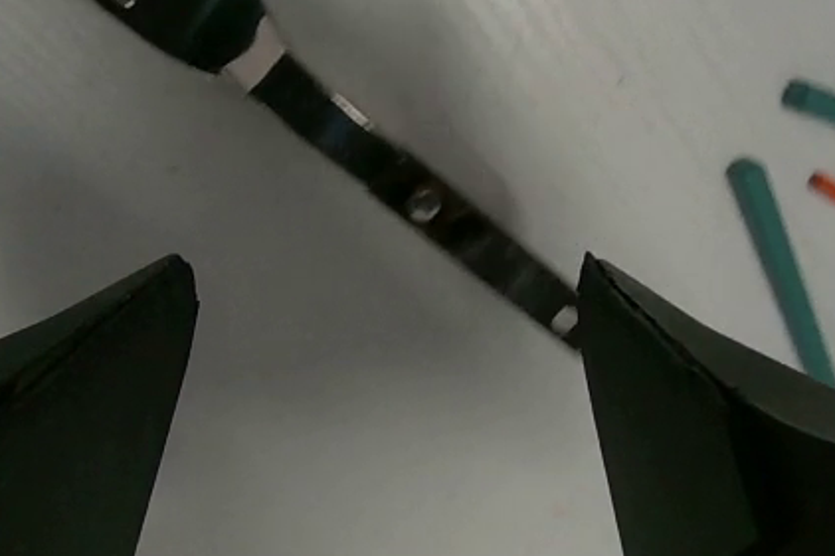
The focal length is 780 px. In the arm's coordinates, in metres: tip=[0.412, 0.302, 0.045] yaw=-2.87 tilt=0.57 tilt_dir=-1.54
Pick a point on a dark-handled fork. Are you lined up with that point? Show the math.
Dark-handled fork: pixel (186, 0)
Where the gripper would land: (371, 218)
Error right in the image ≈ -0.036 m
Error up in the image ≈ 0.049 m
Image right, in the arm's axes = (cos(yaw), sin(yaw)) = (cos(-2.87), sin(-2.87)) = (-0.963, -0.268)
Image up, in the arm's axes = (-sin(yaw), cos(yaw)) = (0.268, -0.963)
Move = error right × image right + error up × image up = -0.036 × (-0.963, -0.268) + 0.049 × (0.268, -0.963) = (0.048, -0.038) m
Target = tip + move = (0.412, 0.302) + (0.048, -0.038) = (0.460, 0.264) m
Length of the move = √(0.048² + (-0.038)²) = 0.061 m
Lined up (within 0.02 m)? 0.061 ≥ 0.02, so no
